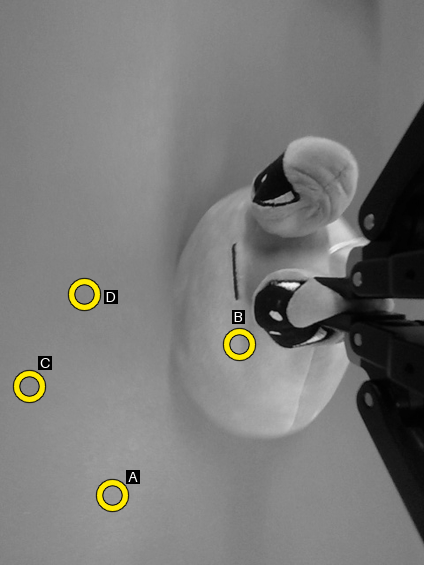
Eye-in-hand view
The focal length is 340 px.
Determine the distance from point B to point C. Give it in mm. 211
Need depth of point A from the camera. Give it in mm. 307
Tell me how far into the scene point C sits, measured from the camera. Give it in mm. 306
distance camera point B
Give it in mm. 217
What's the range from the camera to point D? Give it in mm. 324
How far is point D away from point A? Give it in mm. 184
